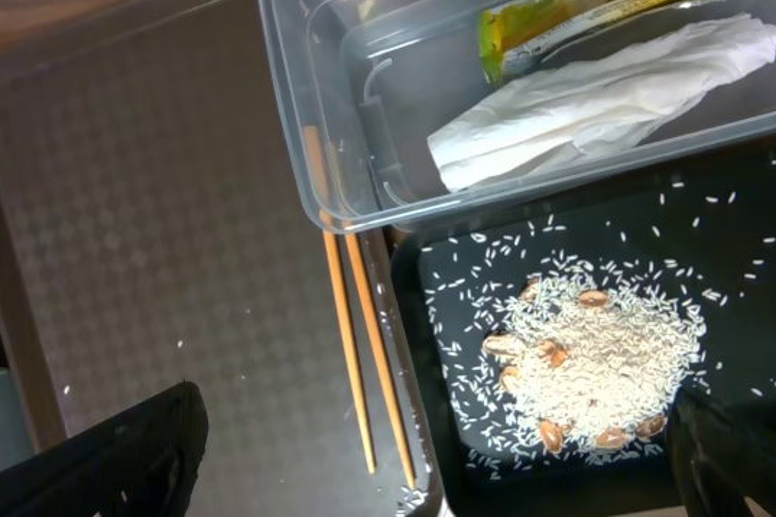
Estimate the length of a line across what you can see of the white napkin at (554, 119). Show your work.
Real size: about 19.2 cm
Opposite edges: (434, 157), (775, 51)
Apparent size = sqrt((775 - 434)^2 + (157 - 51)^2) = 357 px
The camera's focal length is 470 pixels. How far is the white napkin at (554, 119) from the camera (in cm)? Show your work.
Depth = focal length * real size / apparent size = 470 * 19.2 / 357 = 25.3 cm
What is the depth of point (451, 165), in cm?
27.2
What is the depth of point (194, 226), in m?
0.335
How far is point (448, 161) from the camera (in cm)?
27.1
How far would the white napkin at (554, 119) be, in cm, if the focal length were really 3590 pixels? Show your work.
Depth = focal length * real size / apparent size = 3590 * 19.2 / 357 = 193.1 cm
